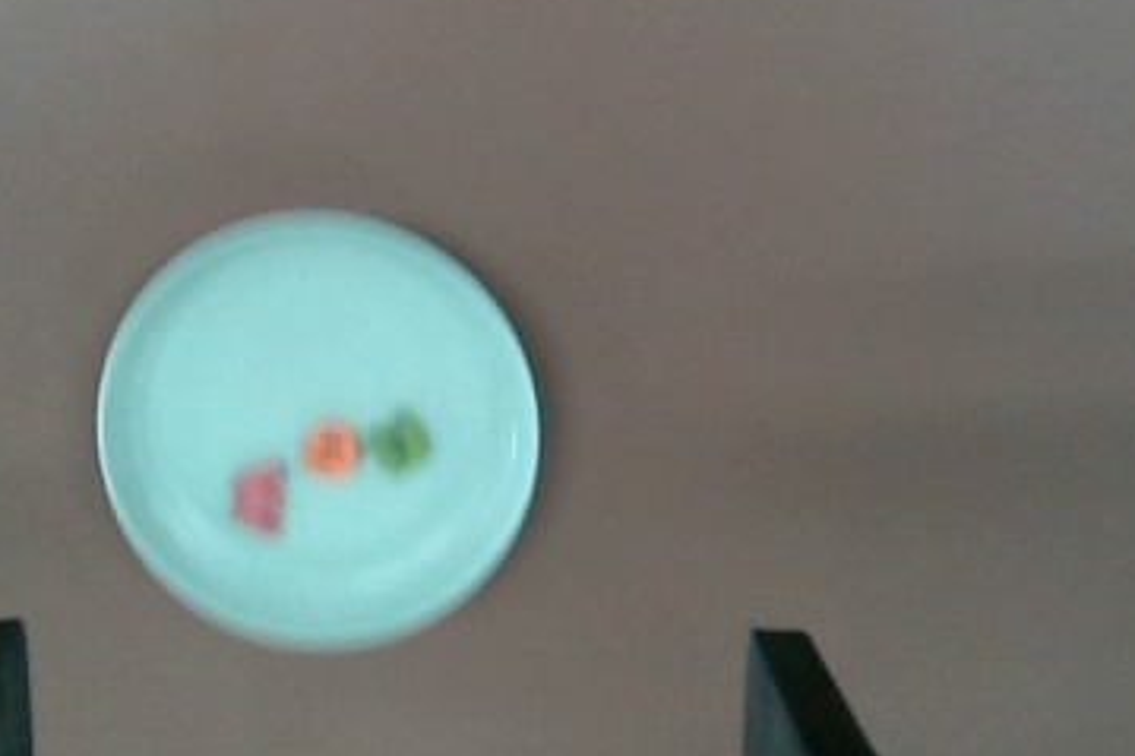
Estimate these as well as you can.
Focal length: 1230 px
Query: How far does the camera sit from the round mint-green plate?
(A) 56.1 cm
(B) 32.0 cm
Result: (A) 56.1 cm
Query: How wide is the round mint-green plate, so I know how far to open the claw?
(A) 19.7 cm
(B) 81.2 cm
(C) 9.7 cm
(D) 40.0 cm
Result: (A) 19.7 cm
